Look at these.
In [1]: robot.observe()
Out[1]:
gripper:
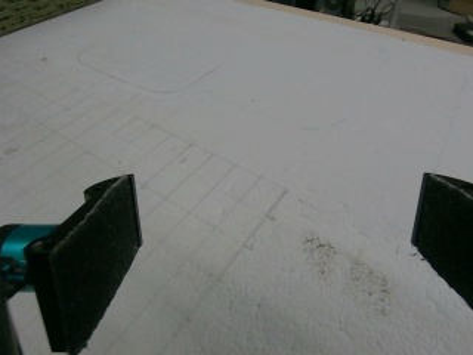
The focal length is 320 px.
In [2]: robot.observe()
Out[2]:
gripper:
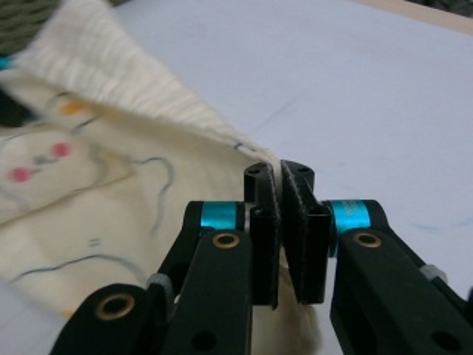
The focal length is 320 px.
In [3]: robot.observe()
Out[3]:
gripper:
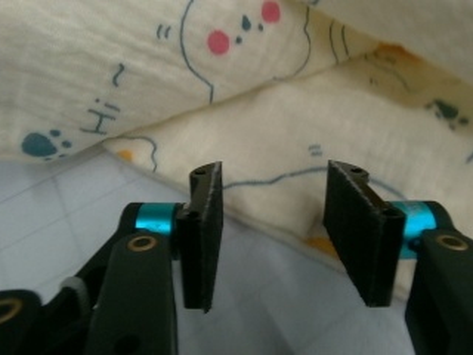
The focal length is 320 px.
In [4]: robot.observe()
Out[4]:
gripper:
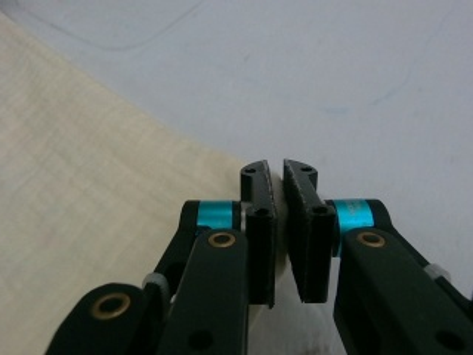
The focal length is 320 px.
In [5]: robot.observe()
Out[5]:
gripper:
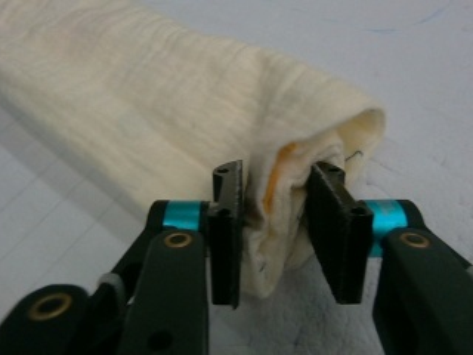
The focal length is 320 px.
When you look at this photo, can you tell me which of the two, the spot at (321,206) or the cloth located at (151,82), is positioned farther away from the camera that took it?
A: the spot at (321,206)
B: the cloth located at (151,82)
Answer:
B
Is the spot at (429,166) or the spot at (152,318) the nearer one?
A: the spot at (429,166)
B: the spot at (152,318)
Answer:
B
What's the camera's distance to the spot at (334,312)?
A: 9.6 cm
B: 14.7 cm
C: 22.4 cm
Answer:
A
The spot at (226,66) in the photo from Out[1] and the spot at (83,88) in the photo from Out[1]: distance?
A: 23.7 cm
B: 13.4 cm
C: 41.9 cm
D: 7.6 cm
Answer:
B
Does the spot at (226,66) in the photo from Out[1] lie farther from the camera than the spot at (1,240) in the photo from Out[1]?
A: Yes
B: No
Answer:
A
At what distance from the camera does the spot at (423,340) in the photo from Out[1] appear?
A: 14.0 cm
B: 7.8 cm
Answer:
A
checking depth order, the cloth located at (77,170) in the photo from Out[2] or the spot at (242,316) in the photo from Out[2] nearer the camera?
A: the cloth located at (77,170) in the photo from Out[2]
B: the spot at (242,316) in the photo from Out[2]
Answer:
B
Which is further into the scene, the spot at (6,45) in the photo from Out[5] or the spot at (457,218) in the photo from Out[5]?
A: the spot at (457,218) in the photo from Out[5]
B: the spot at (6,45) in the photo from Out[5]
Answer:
B
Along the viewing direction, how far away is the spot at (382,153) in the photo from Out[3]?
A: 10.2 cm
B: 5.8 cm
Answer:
A
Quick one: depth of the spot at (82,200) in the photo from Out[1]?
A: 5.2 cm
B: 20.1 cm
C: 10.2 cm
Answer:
B
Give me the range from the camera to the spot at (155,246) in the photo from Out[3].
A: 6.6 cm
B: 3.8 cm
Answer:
A
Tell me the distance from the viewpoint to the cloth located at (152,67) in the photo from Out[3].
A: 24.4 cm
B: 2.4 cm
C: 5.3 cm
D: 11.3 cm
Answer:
D
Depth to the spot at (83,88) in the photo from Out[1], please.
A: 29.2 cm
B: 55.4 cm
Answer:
A
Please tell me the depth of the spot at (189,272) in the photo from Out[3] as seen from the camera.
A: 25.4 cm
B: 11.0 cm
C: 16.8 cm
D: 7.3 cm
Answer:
D
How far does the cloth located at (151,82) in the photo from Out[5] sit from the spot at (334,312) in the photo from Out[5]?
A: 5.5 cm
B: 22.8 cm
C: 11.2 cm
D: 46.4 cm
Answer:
C
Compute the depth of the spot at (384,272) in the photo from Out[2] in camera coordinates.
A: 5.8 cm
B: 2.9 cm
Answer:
A
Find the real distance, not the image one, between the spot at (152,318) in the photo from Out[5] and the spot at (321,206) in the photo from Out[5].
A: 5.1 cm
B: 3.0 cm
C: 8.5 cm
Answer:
A
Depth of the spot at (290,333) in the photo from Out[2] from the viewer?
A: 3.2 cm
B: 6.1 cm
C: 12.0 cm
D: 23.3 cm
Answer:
C
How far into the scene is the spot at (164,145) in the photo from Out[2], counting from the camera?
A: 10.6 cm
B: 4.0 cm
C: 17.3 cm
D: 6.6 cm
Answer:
C
